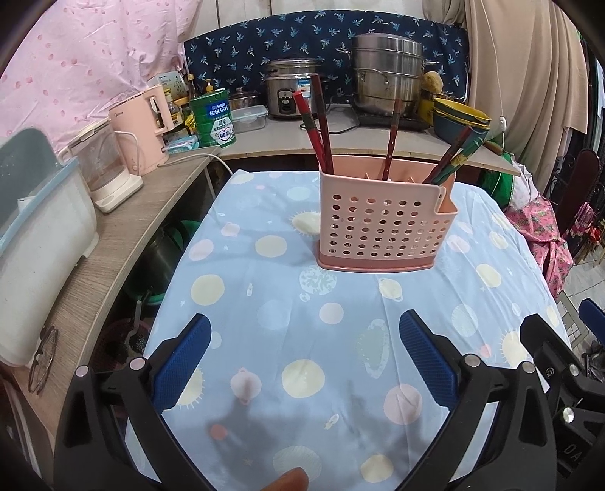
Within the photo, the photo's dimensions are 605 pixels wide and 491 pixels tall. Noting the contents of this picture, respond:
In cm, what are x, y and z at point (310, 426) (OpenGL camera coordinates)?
(0.7, -18.5, -18.4)

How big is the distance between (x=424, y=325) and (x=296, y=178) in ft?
1.522

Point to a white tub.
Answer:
(34, 234)

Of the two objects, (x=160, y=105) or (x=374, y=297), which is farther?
(x=160, y=105)

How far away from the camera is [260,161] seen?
65.0cm

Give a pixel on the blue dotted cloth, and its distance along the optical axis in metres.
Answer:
(287, 302), 0.293 metres

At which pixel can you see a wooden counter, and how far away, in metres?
(113, 241), 0.339 metres

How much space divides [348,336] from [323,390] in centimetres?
7.2

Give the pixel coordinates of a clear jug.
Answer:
(101, 166)

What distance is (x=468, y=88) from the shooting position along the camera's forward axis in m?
0.705

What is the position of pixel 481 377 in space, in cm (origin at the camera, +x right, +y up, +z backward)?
(6.1, -4.5, -5.2)

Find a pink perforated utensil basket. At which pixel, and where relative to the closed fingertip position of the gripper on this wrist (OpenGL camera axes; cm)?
(382, 223), offset (9.5, 6.1, -13.5)

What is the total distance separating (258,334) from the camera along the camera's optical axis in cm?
26.3

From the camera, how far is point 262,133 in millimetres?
740

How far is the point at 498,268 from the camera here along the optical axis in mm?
302

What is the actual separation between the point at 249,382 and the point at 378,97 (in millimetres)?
863

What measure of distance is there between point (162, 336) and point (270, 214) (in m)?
0.276

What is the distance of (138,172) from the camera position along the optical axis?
52.5 cm

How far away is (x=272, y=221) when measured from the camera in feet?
1.328

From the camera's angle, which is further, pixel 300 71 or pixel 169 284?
pixel 300 71

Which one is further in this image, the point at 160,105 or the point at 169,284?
the point at 160,105

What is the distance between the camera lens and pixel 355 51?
591 millimetres

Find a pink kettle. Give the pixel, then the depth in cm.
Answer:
(141, 128), 46.7 cm
